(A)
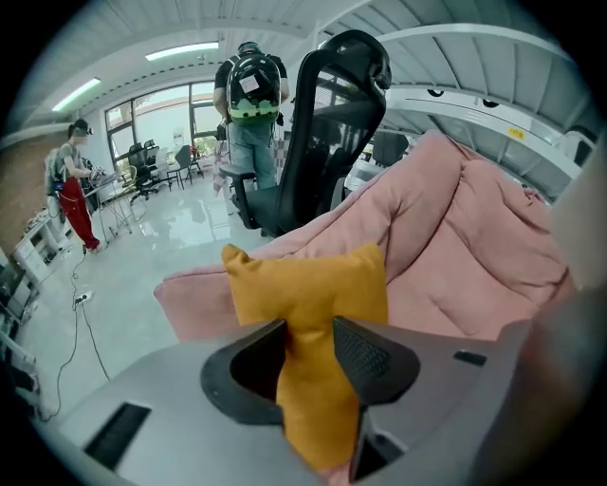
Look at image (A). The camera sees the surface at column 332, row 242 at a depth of 22.6 cm.
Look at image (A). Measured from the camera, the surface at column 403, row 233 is 25.8 cm away.
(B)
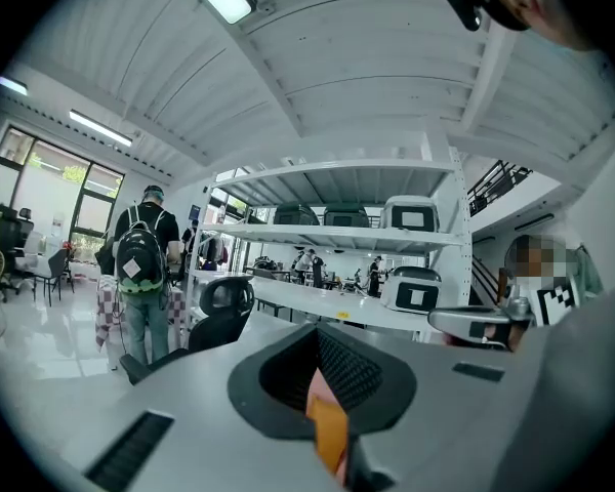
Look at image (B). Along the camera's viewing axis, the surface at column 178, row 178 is 265.9 cm out.
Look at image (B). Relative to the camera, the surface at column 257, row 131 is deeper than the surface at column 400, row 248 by 63.6 cm.
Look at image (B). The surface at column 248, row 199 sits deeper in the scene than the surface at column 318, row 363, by 142.6 cm.
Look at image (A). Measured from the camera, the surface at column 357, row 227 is 23.7 cm away.
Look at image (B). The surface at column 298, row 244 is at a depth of 144.8 cm.
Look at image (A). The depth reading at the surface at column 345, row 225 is 24.0 cm.
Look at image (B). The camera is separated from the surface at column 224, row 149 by 195.7 cm.
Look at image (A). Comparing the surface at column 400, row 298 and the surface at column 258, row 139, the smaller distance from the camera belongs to the surface at column 400, row 298.
